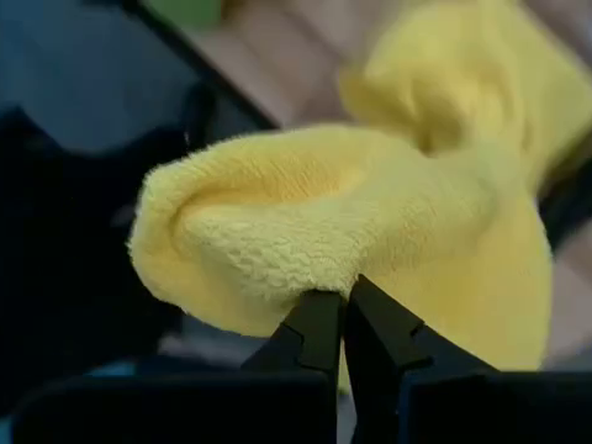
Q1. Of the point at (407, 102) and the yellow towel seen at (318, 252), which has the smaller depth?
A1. yellow towel seen at (318, 252)

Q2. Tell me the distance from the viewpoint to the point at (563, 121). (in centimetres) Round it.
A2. 28

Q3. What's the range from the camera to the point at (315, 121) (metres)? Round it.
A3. 0.40

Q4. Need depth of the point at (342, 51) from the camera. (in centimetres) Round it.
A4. 37

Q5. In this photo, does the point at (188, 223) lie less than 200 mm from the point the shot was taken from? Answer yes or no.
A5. yes

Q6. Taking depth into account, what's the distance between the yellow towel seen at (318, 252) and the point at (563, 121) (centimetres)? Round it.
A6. 26

